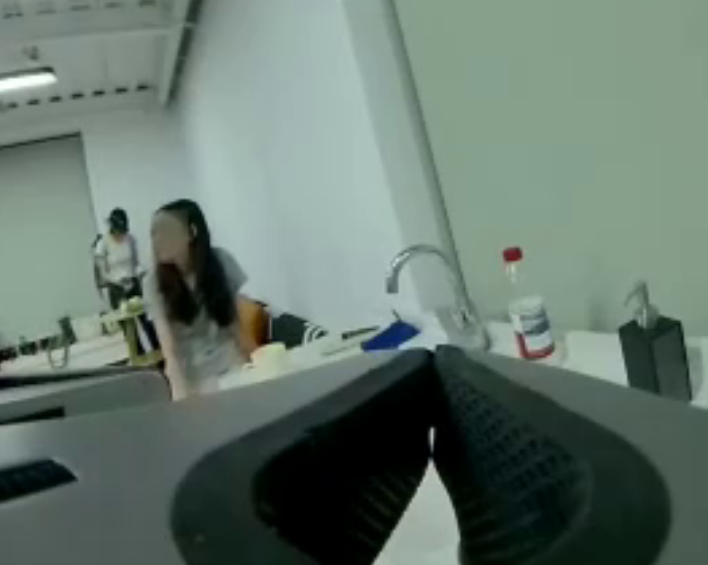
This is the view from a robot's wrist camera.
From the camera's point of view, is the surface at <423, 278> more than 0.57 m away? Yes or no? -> yes
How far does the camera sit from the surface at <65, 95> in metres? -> 3.68 m
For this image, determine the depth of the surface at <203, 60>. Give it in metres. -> 2.59 m
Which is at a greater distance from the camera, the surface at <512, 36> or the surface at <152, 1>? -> the surface at <152, 1>
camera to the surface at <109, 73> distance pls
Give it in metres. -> 3.50 m
